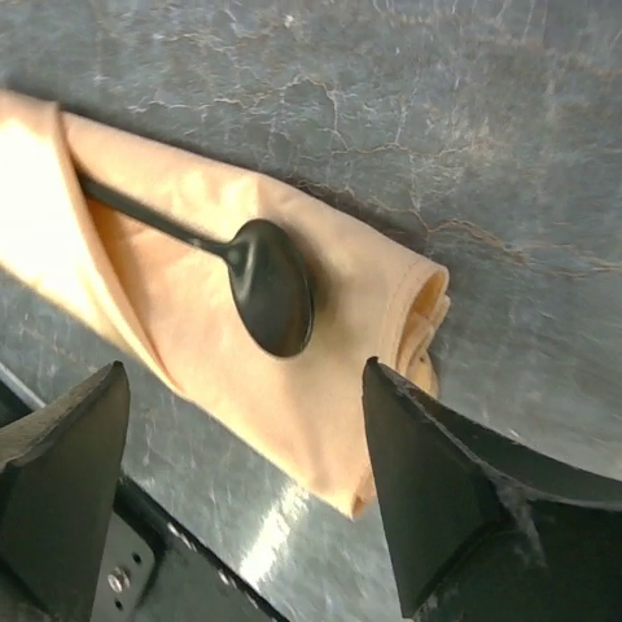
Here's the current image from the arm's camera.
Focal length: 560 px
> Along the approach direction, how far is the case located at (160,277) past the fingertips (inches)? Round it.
3
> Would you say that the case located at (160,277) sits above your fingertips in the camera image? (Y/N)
Y
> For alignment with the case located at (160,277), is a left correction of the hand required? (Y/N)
Y
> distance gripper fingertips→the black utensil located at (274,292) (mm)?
52
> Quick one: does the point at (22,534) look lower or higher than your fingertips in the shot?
lower
